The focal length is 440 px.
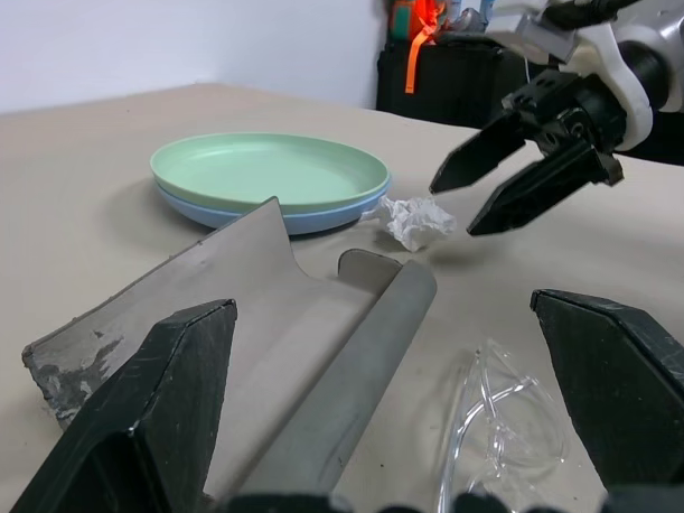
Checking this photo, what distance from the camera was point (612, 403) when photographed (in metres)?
0.07

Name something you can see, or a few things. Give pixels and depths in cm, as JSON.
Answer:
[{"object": "light blue plate", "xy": [307, 221], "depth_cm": 28.2}]

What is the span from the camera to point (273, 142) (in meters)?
0.44

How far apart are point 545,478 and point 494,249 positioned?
0.17m

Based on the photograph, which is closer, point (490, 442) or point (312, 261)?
point (490, 442)

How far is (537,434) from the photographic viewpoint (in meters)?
0.17

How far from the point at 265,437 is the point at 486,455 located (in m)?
0.08

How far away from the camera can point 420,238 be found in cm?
28.4

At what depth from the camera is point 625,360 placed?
7.1cm

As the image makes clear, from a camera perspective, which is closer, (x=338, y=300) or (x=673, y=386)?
(x=673, y=386)

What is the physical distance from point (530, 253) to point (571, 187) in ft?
0.25

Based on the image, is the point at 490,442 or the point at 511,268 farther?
the point at 511,268

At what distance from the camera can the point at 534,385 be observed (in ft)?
0.62

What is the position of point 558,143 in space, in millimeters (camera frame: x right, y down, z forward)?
(119, -62, 243)

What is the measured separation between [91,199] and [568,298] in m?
0.34

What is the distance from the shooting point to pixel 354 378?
0.15 metres

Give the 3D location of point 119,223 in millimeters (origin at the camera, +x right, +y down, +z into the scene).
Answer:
(-154, -23, 304)

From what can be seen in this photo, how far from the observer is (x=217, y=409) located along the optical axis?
0.09 m
